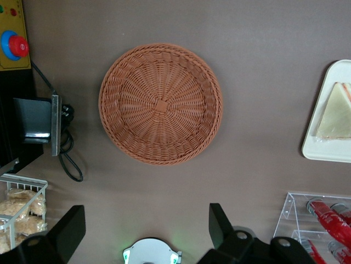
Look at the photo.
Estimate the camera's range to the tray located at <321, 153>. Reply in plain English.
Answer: The estimated depth of the tray located at <321, 153> from the camera is 59.6cm.
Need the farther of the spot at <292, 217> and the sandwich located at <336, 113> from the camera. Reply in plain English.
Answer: Comparing the spot at <292, 217> with the sandwich located at <336, 113>, the object at greater depth is the spot at <292, 217>.
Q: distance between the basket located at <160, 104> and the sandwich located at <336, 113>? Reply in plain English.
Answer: Taking depth into account, the basket located at <160, 104> and the sandwich located at <336, 113> are 45.8cm apart.
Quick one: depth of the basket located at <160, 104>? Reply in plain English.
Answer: The camera sees the basket located at <160, 104> at a depth of 54.3cm.
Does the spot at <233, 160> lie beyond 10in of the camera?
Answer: Yes
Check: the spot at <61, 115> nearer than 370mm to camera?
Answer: No
